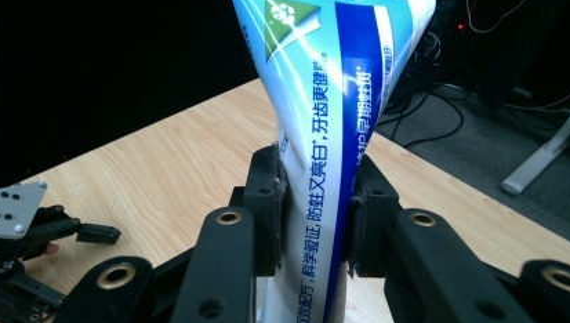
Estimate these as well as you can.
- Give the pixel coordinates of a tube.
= (323, 134)
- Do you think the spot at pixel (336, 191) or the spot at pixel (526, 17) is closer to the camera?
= spot at pixel (336, 191)
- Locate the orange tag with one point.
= No orange tag visible.
